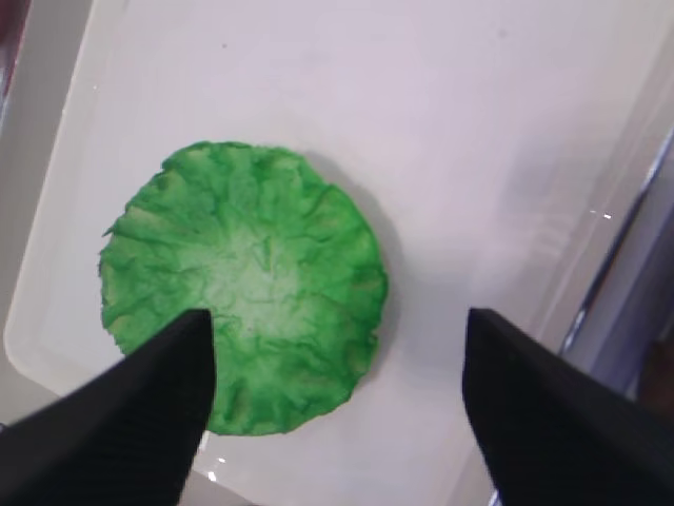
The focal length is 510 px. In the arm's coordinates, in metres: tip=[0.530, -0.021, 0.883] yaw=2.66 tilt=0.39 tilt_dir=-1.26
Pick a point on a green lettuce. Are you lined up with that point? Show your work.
Green lettuce: pixel (237, 232)
Spot straight below the gripper: (400, 274)
Gap right in the picture ≈ -0.064 m
Gap up in the picture ≈ 0.017 m
Picture right, in the arm's axes = (cos(yaw), sin(yaw)) = (cos(2.66), sin(2.66)) = (-0.886, 0.463)
Picture up, in the arm's axes = (-sin(yaw), cos(yaw)) = (-0.463, -0.886)
Move = gap right × picture right + gap up × picture up = -0.064 × (-0.886, 0.463) + 0.017 × (-0.463, -0.886) = (0.049, -0.045) m
Goal = tip + move = (0.530, -0.021) + (0.049, -0.045) = (0.579, -0.066) m
Distance to move = √(0.049² + (-0.045)²) = 0.067 m
Lined up (within 0.02 m)? 0.067 ≥ 0.02, so no
